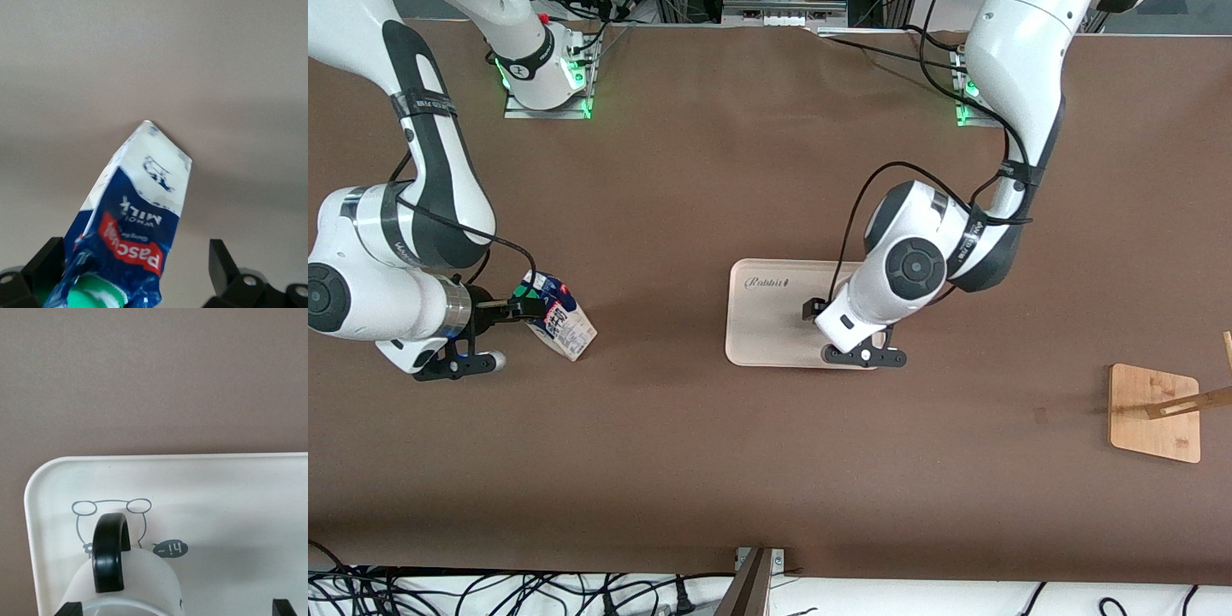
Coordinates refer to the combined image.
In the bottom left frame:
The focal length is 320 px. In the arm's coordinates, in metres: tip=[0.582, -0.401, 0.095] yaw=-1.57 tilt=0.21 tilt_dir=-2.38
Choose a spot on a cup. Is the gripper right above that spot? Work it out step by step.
Cup: pixel (131, 615)
Where the gripper would land: (169, 535)
Offset right in the picture ≈ -0.034 m
Offset up in the picture ≈ -0.068 m
Picture right, in the arm's axes = (cos(yaw), sin(yaw)) = (cos(-1.57), sin(-1.57)) = (0.001, -1.000)
Picture up, in the arm's axes = (-sin(yaw), cos(yaw)) = (1.000, 0.001)
Move = offset right × picture right + offset up × picture up = -0.034 × (0.001, -1.000) + (-0.068) × (1.000, 0.001) = (-0.068, 0.034) m
New position = tip + move = (0.582, -0.401) + (-0.068, 0.034) = (0.514, -0.367) m
Length of the move = √((-0.068)² + 0.034²) = 0.076 m
Lined up (within 0.02 m)? 0.076 ≥ 0.02, so no
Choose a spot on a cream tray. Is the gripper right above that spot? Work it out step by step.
Cream tray: pixel (305, 532)
Where the gripper would land: (169, 535)
Offset right in the picture ≈ 0.117 m
Offset up in the picture ≈ -0.007 m
Picture right, in the arm's axes = (cos(yaw), sin(yaw)) = (cos(-1.57), sin(-1.57)) = (0.001, -1.000)
Picture up, in the arm's axes = (-sin(yaw), cos(yaw)) = (1.000, 0.001)
Move = offset right × picture right + offset up × picture up = 0.117 × (0.001, -1.000) + (-0.007) × (1.000, 0.001) = (-0.007, -0.117) m
New position = tip + move = (0.582, -0.401) + (-0.007, -0.117) = (0.575, -0.518) m
Length of the move = √((-0.007)² + (-0.117)²) = 0.117 m
Lined up (within 0.02 m)? 0.117 ≥ 0.02, so no
